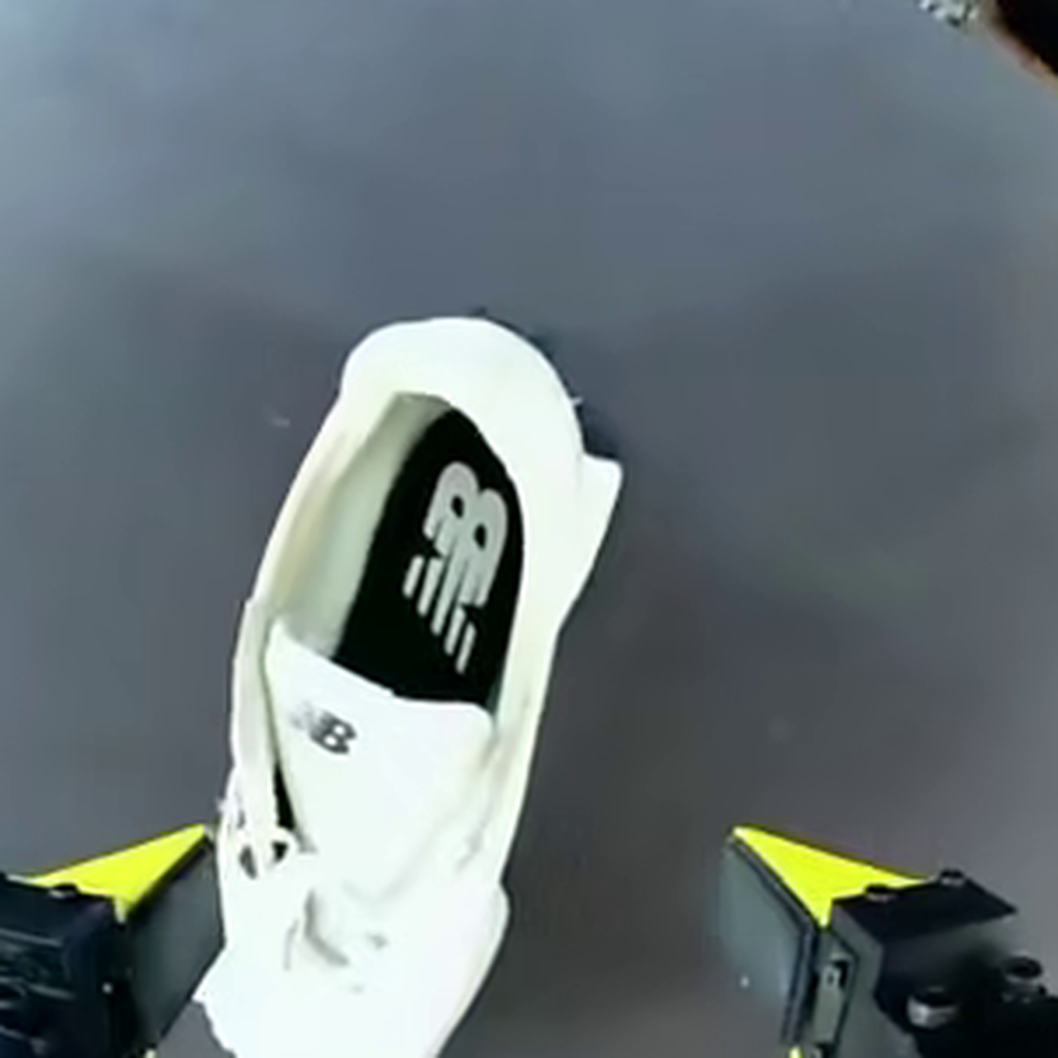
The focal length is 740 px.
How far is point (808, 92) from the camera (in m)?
0.258
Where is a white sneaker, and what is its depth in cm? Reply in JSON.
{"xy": [438, 529], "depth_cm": 22.8}
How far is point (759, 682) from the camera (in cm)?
25.8
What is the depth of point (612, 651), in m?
0.264
